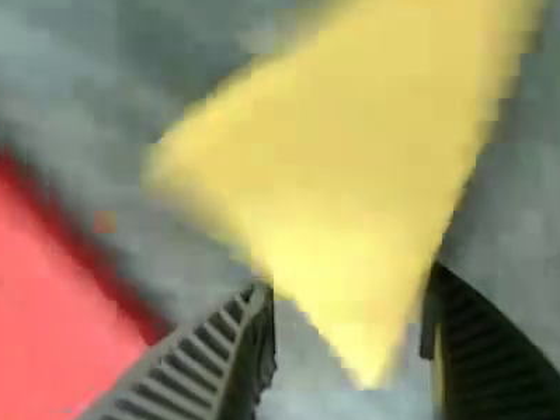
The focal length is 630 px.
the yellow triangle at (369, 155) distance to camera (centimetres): 10.6
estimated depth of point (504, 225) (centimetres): 12.1
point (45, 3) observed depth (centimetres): 9.3
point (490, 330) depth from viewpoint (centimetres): 10.2
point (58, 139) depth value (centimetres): 10.6
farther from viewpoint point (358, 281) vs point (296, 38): point (358, 281)
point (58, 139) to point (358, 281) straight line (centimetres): 5.7
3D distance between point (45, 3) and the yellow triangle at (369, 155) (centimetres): 5.3
